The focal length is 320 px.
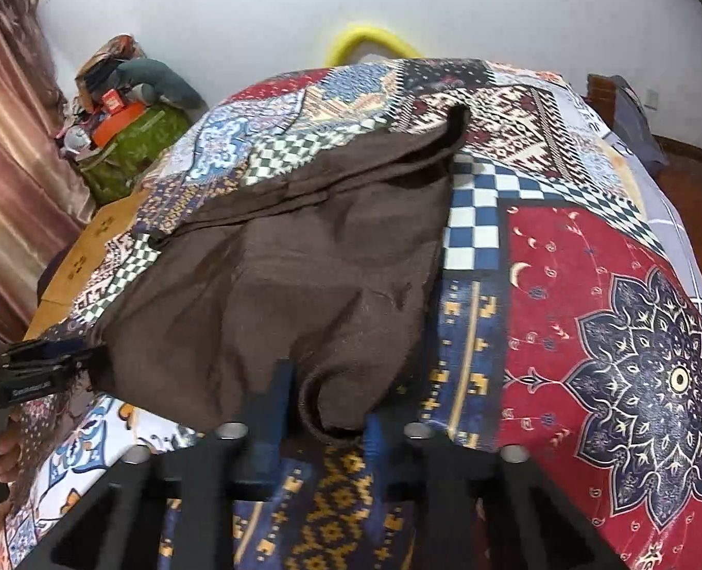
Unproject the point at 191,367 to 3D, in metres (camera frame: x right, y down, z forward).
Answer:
(-0.092, 0.048, 0.165)

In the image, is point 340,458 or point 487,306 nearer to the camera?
point 340,458

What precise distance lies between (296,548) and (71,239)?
6.003 feet

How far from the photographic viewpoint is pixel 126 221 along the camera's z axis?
0.593 meters

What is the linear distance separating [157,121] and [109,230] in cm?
94.1

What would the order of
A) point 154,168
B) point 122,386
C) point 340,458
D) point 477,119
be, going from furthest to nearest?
point 154,168 → point 477,119 → point 122,386 → point 340,458

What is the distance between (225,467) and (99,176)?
1.815 m

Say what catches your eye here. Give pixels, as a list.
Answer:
- dark star medallion (660, 380)

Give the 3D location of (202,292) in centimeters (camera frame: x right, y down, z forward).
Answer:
(-10.2, 0.5, 20.2)

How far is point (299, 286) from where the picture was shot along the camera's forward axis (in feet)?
0.541

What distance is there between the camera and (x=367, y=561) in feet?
0.310

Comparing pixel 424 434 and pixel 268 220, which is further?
pixel 268 220

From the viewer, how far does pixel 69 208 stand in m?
1.193

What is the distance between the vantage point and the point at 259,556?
99mm

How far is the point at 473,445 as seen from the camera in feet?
0.336

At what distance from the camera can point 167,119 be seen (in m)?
1.230

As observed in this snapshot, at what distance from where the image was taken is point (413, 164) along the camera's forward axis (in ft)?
0.632

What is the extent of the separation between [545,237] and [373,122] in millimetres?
292
